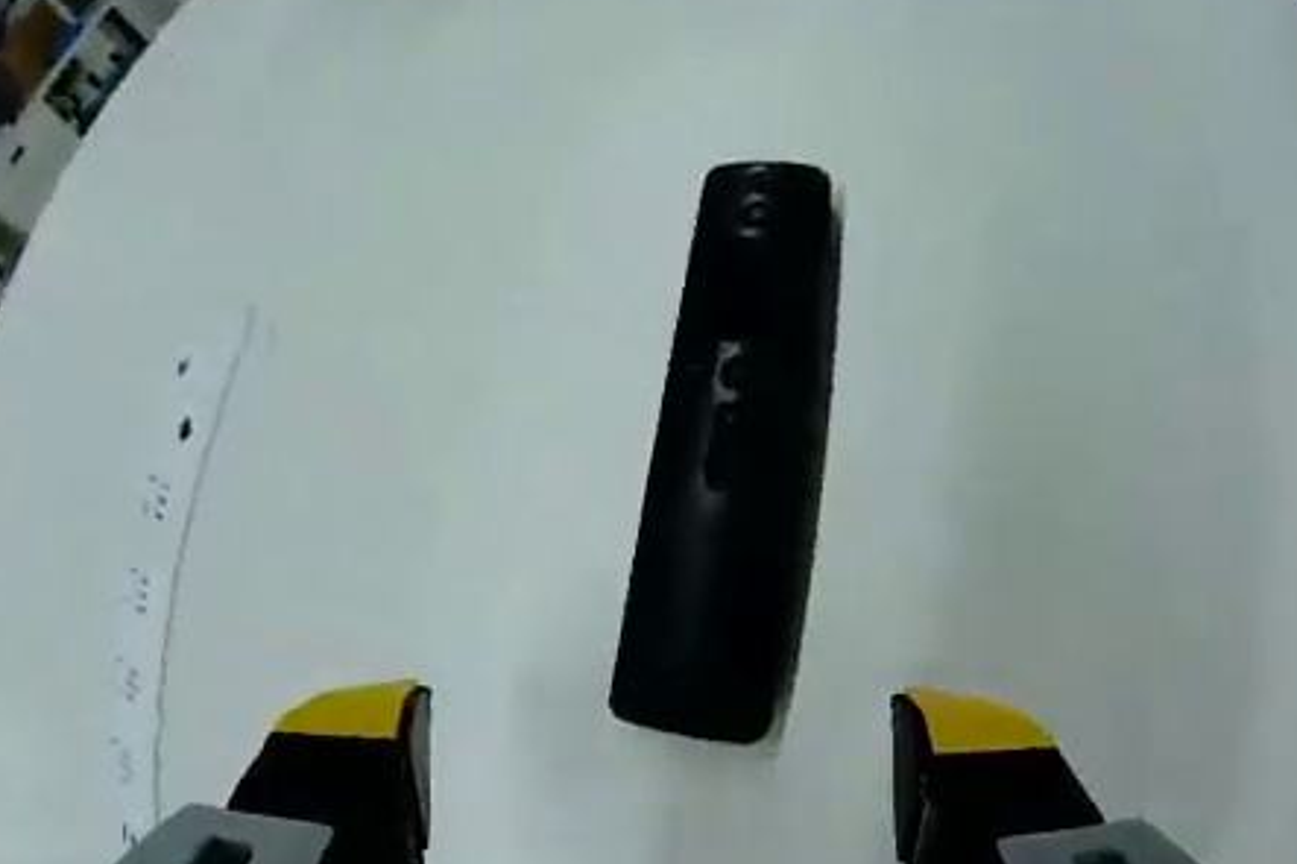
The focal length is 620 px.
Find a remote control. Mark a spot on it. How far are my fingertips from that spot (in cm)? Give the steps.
Where the fingertips would meet: pixel (655, 618), depth ≈ 12.4 cm
Remote control: pixel (730, 449), depth ≈ 15.5 cm
Forward = object depth - fingertip depth = 15.5 - 12.4 = 3.1 cm
Right of the fingertips ≈ 1.8 cm
Down from the fingertips ≈ -3.3 cm
Straight-line distance = √(forward² + right² + down²) = √(3.1² + 1.8² + (-3.3)²) = 4.9 cm
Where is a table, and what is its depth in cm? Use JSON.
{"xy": [1108, 218], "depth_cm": 16.6}
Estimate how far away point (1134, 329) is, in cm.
15.2
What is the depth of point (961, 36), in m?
0.20
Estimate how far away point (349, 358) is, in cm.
20.9
